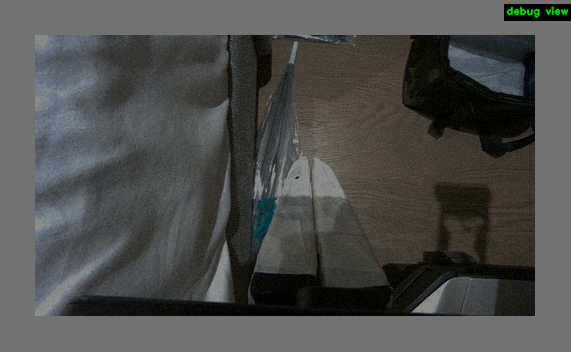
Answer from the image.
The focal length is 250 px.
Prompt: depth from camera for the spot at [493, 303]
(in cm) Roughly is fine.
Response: around 35 centimetres

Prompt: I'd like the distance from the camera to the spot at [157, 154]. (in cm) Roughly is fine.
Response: around 15 centimetres

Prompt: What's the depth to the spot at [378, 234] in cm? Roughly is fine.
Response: around 61 centimetres

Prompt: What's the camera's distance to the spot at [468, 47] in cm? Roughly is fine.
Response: around 65 centimetres

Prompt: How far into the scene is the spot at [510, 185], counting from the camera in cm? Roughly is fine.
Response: around 62 centimetres

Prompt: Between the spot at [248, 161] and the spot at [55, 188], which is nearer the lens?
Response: the spot at [55, 188]

